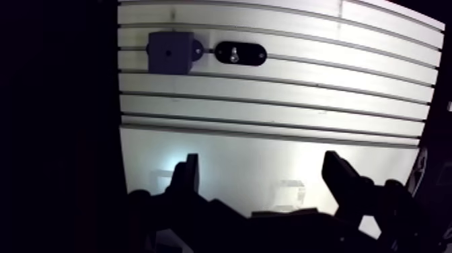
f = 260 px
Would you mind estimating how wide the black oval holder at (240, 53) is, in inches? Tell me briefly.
About 1.7 inches.
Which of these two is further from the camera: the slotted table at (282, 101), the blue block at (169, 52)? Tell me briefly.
The farther one is the slotted table.
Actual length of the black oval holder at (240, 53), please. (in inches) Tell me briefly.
It measures roughly 4.4 inches.
